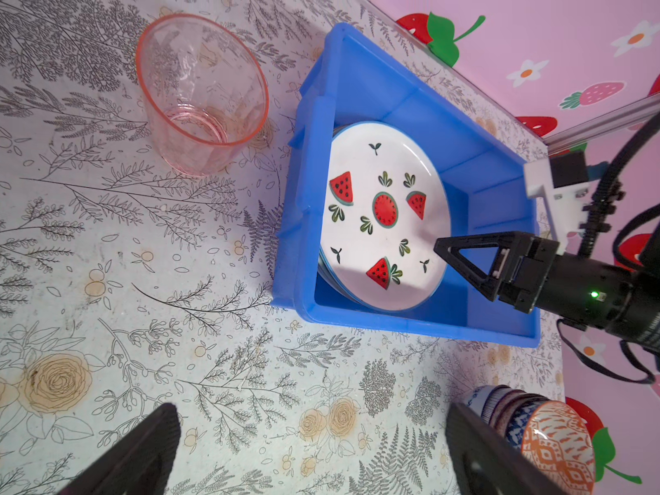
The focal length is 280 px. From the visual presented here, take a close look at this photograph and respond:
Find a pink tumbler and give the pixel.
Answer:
[201, 94]

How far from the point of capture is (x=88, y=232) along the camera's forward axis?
0.209m

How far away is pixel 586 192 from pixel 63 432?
47.7cm

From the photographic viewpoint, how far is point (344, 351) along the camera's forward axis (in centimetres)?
32.4

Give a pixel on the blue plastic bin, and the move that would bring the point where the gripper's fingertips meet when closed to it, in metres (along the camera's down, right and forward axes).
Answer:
(362, 81), offset (-0.216, 0.039, 0.207)

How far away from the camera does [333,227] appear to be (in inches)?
11.66

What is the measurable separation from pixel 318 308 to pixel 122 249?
168 mm

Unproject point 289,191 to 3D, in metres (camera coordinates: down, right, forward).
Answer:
(-0.053, -0.043, 0.289)

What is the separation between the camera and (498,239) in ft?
0.921

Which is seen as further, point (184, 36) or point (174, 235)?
point (174, 235)

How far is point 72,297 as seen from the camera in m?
0.198

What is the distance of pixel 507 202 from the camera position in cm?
44.0

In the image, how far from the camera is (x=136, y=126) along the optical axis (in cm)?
23.8

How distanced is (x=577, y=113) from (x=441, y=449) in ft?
2.458

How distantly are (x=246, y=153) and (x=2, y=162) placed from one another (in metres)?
0.181

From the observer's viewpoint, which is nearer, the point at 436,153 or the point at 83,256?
the point at 83,256

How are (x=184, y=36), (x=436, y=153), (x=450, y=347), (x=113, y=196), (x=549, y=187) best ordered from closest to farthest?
1. (x=184, y=36)
2. (x=113, y=196)
3. (x=549, y=187)
4. (x=436, y=153)
5. (x=450, y=347)

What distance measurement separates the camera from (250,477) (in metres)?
0.249

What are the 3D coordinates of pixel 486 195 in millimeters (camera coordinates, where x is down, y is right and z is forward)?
(-77, 252, 469)
